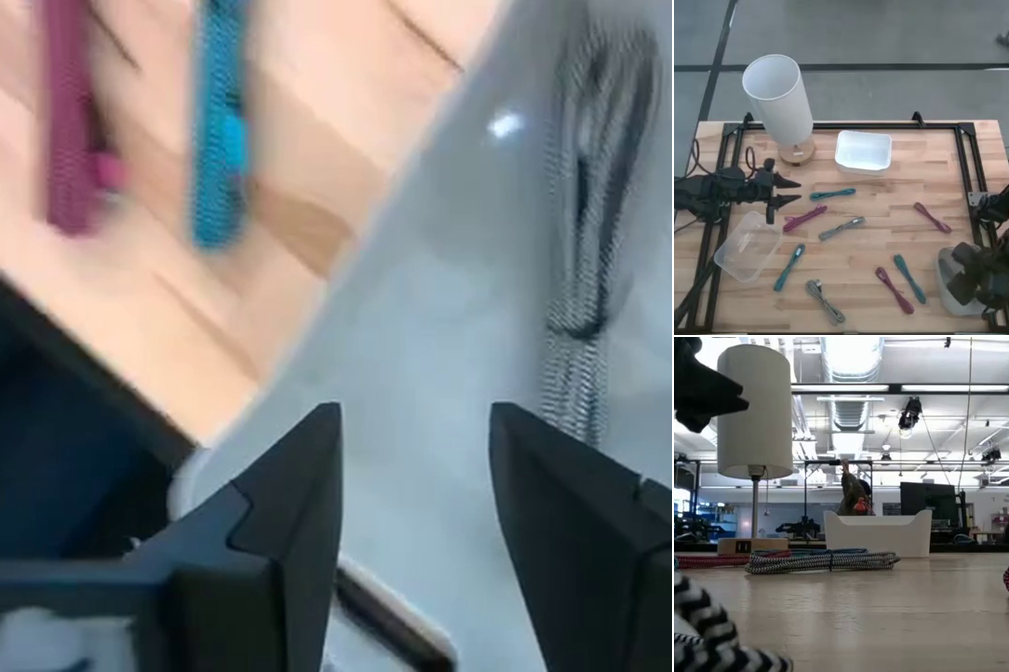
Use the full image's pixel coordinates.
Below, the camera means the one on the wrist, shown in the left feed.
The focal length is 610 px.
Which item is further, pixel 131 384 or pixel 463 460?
pixel 131 384

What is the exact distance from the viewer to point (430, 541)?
251 mm

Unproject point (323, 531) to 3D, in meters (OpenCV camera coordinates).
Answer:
(-0.001, 0.026, 0.082)

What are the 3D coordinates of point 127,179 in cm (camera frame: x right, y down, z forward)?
(-7.9, -6.0, 23.8)

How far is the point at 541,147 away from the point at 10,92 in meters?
0.202

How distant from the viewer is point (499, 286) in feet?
0.661

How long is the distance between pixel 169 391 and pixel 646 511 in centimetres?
22.8

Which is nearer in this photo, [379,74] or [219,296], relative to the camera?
[379,74]

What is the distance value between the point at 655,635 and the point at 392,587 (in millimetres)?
221

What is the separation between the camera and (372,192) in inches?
8.16

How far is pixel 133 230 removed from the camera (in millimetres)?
245

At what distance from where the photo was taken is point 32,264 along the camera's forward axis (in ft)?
0.884

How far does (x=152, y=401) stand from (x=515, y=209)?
0.577 feet

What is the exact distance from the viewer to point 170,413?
0.896ft

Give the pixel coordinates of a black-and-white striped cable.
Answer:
(581,297)

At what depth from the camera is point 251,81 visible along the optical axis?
0.683ft

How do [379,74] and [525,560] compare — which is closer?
[525,560]

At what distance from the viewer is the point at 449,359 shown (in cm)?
21.8
